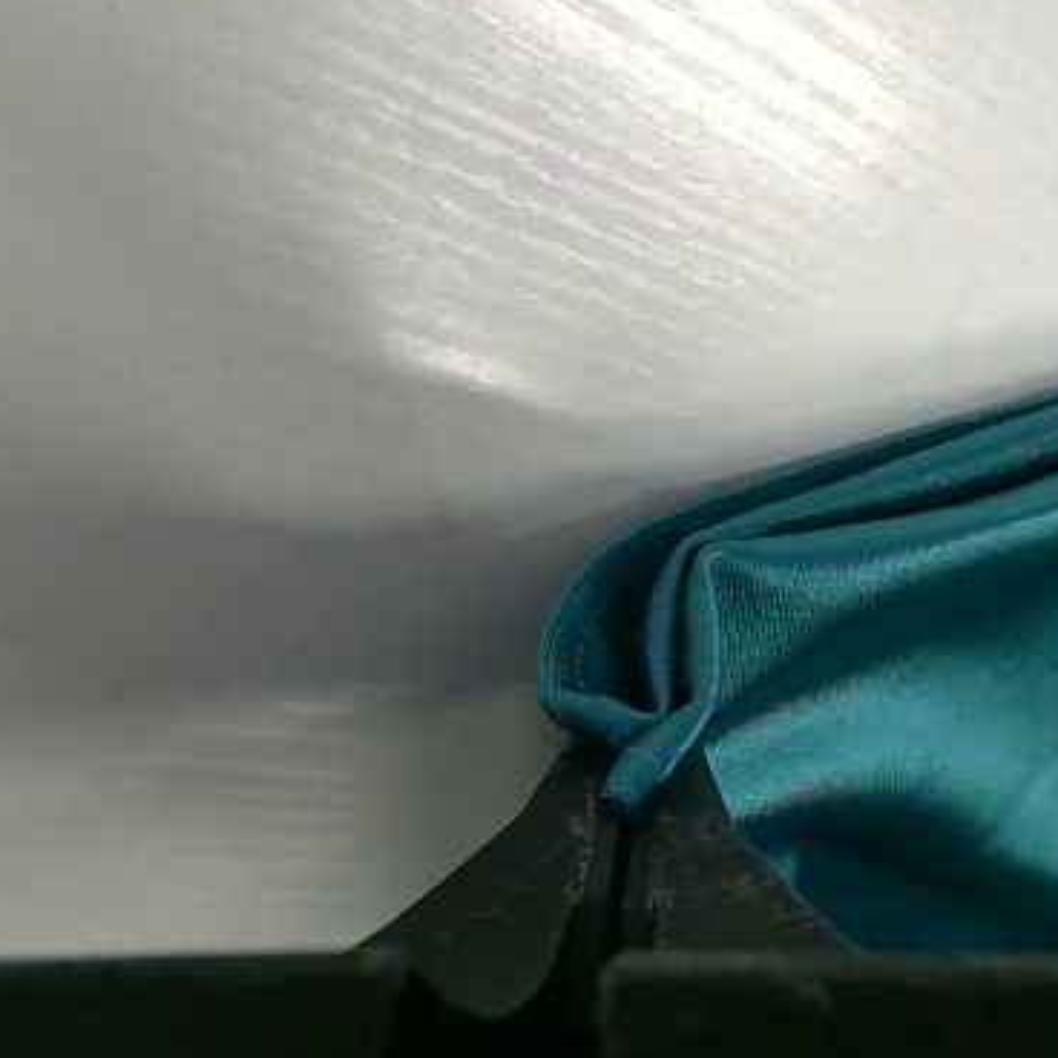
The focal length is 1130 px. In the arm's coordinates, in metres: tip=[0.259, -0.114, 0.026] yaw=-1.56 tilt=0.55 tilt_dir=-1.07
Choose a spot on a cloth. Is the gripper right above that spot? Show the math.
Cloth: at (1004, 668)
Going straight down, the gripper lands at: (602, 699)
Error right in the picture ≈ 0.082 m
Error up in the picture ≈ -0.029 m (as if seen from straight overhead; perspective puts the point's pixel above the landing spot)
Picture right, in the arm's axes = (cos(yaw), sin(yaw)) = (cos(-1.56), sin(-1.56)) = (0.011, -1.000)
Picture up, in the arm's axes = (-sin(yaw), cos(yaw)) = (1.000, 0.011)
Move = error right × picture right + error up × picture up = 0.082 × (0.011, -1.000) + (-0.029) × (1.000, 0.011) = (-0.028, -0.082) m
Target = tip + move = (0.259, -0.114) + (-0.028, -0.082) = (0.231, -0.196) m
Length of the move = √((-0.028)² + (-0.082)²) = 0.087 m
Lined up (within 0.02 m)? 0.087 ≥ 0.02, so no
